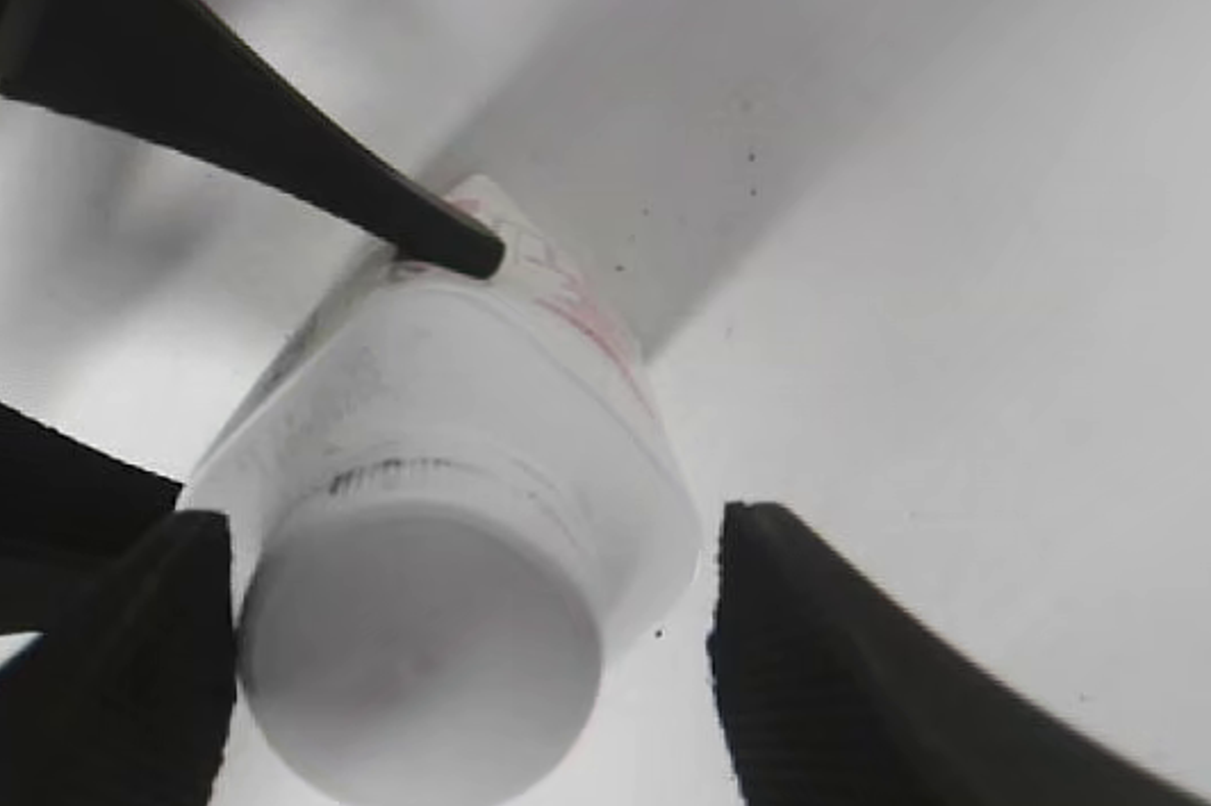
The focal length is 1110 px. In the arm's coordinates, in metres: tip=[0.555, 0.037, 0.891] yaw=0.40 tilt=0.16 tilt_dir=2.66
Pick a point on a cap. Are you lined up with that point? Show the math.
Cap: pixel (419, 661)
Spot straight below the gripper: (479, 593)
Offset right in the picture ≈ -0.005 m
Offset up in the picture ≈ -0.001 m
Picture right, in the arm's axes = (cos(yaw), sin(yaw)) = (cos(0.40), sin(0.40)) = (0.921, 0.389)
Picture up, in the arm's axes = (-sin(yaw), cos(yaw)) = (-0.389, 0.921)
Move = offset right × picture right + offset up × picture up = -0.005 × (0.921, 0.389) + (-0.001) × (-0.389, 0.921) = (-0.004, -0.003) m
Goal = tip + move = (0.555, 0.037) + (-0.004, -0.003) = (0.551, 0.034) m
Distance to move = √((-0.004)² + (-0.003)²) = 0.005 m
Lined up (within 0.02 m)? 0.005 < 0.02, so yes
